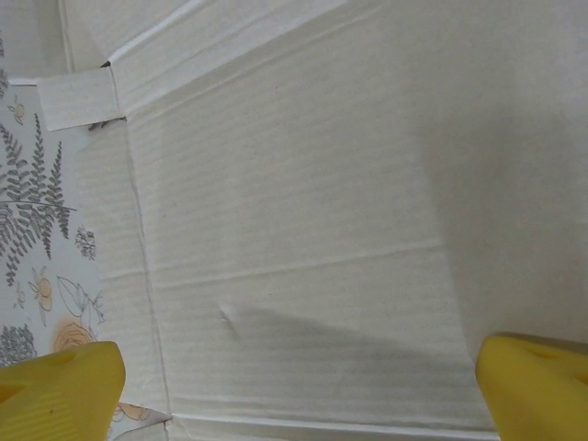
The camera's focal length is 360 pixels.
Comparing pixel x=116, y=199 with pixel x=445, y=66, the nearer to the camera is pixel x=445, y=66.
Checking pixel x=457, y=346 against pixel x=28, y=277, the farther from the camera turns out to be pixel x=28, y=277.
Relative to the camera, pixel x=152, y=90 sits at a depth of 5.9 inches.
